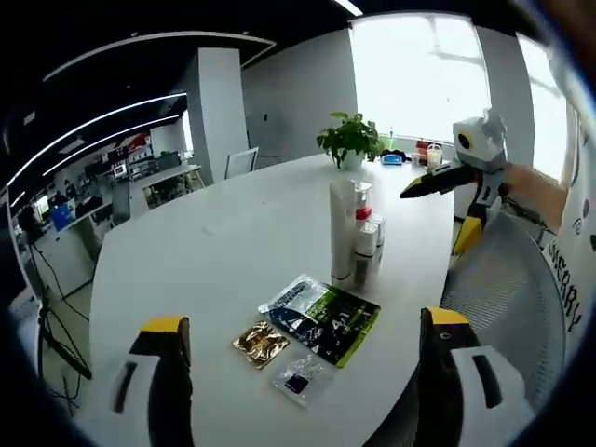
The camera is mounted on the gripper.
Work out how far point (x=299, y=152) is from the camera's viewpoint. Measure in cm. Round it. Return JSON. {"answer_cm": 302}
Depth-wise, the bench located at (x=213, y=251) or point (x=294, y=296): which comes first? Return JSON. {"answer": "point (x=294, y=296)"}
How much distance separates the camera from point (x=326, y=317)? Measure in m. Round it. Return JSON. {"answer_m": 0.27}
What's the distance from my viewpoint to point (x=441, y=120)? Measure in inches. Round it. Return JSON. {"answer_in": 65}
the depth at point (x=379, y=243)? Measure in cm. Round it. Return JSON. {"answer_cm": 29}
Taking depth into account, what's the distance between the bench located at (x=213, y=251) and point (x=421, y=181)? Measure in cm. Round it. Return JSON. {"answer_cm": 47}
